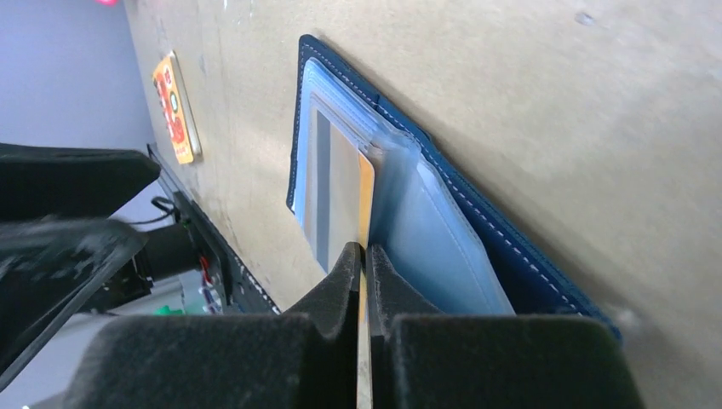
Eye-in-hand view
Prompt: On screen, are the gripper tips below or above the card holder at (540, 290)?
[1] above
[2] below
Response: [1] above

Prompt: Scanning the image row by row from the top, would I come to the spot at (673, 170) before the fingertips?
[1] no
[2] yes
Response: [2] yes

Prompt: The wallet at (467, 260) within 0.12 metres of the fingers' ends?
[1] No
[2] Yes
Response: [2] Yes

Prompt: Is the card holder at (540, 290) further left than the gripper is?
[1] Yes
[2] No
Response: [2] No

